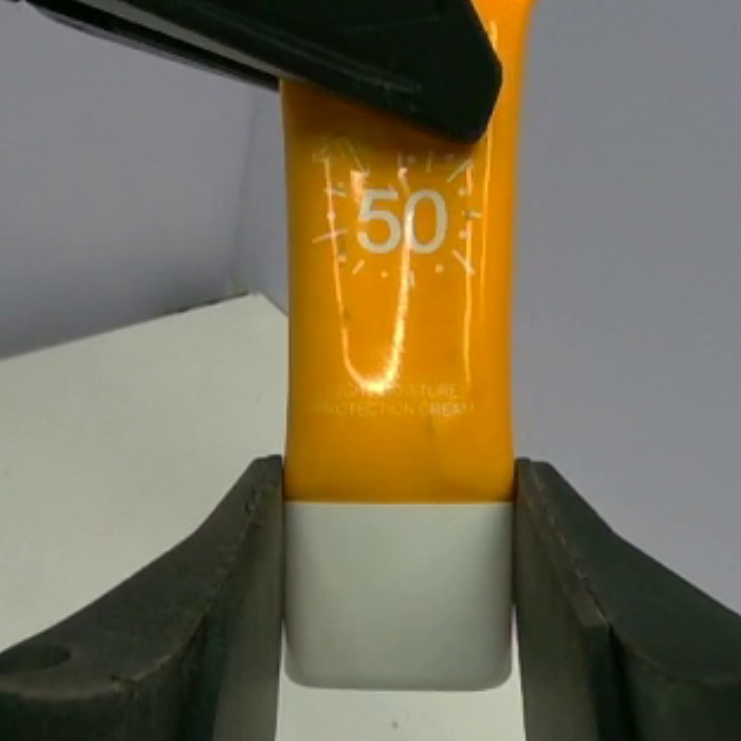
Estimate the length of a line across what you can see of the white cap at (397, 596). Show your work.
Actual size ≈ 2.6 cm
Edge pixels: (397, 505), (397, 690)
Size in pixels = 690 − 505 = 185 px
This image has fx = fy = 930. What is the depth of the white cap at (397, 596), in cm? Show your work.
Distance from the camera = focal length × actual size ÷ size in pixels = 930 × 2.6 ÷ 185 = 13.1 cm
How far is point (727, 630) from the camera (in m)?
0.08
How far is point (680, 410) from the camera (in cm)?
51.0
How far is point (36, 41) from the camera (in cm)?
60.0
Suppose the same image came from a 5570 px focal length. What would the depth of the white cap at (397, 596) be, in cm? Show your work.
Distance from the camera = focal length × actual size ÷ size in pixels = 5570 × 2.6 ÷ 185 = 78.3 cm
